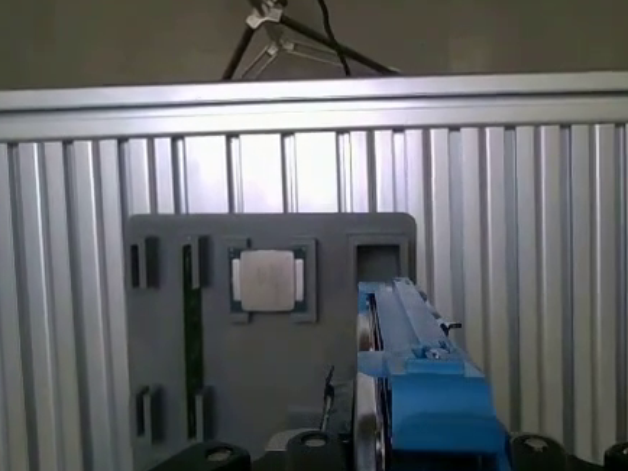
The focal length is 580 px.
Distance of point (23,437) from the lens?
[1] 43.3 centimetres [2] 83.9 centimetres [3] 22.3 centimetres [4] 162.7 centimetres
[1] 43.3 centimetres
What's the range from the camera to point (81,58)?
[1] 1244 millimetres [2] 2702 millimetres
[1] 1244 millimetres
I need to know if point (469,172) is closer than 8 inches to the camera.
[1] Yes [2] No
[2] No
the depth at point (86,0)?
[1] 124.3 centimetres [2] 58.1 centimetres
[1] 124.3 centimetres
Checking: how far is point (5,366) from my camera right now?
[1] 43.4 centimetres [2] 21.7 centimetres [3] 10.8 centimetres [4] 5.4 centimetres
[1] 43.4 centimetres
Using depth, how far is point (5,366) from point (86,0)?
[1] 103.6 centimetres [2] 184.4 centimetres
[1] 103.6 centimetres
